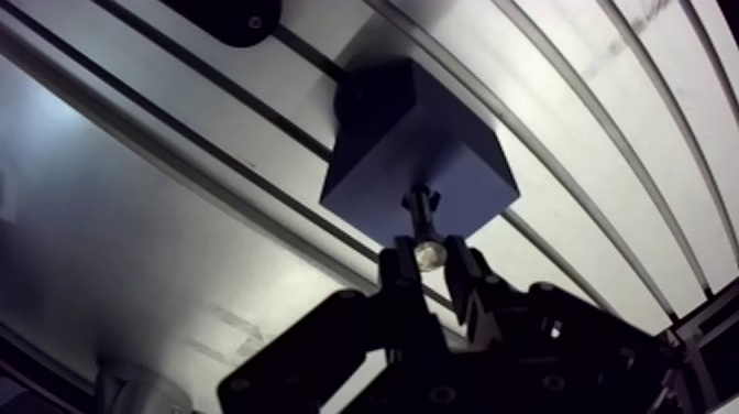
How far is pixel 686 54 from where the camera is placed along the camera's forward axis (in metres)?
0.202

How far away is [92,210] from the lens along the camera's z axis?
0.318 metres

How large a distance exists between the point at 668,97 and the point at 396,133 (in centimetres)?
21.3

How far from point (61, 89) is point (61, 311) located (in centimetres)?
31.5

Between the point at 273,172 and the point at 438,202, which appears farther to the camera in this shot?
the point at 273,172

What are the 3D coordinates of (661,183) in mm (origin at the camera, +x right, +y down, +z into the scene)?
(239, -22, 264)

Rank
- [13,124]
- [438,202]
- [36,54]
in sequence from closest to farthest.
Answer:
1. [438,202]
2. [36,54]
3. [13,124]

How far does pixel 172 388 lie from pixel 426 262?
467 millimetres

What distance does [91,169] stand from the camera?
0.952 ft

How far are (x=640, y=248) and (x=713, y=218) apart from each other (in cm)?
8.2

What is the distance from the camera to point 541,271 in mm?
330

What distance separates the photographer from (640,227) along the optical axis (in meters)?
0.292

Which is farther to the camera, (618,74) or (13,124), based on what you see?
(13,124)

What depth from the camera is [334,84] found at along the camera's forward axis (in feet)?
0.822

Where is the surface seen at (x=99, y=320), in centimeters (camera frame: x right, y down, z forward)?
(-30.3, 13.1, 42.6)

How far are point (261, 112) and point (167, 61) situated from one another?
0.242 ft

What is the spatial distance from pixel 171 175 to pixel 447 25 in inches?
8.44

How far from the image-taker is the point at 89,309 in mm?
414

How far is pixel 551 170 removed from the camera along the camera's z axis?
0.277 metres

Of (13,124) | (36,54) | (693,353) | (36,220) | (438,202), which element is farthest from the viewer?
(693,353)

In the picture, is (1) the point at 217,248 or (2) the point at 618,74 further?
(1) the point at 217,248

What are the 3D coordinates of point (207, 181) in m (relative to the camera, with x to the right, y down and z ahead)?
(-0.110, -0.023, 0.304)

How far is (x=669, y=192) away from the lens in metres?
0.268
